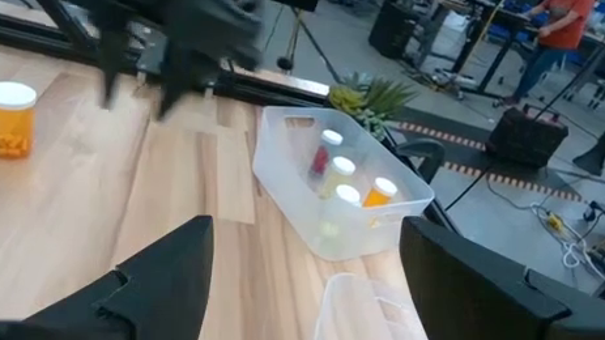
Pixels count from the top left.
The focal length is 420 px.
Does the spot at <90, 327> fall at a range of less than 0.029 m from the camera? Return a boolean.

false

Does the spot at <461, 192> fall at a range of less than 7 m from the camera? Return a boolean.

true

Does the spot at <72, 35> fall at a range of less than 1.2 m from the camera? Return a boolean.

true

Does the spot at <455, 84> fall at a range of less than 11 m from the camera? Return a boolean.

true

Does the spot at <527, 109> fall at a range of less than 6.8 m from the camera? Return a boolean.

true

